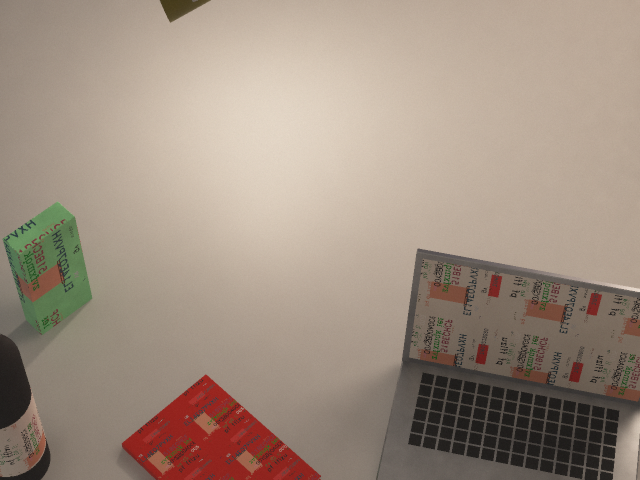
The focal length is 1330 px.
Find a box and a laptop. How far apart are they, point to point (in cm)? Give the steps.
Box: pixel (48, 267), depth ≈ 174.7 cm
Laptop: pixel (514, 376), depth ≈ 177.2 cm
Difference across the image ≈ 63.3 cm
Depth difference = 177.2 - 174.7 = 2.5 cm
Straight-line distance = √(difference across the image² + depth difference²) = √(63.3² + 2.5²) = 63.3 cm
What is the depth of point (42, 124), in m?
2.071
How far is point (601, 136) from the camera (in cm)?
206.9
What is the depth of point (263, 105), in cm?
210.2
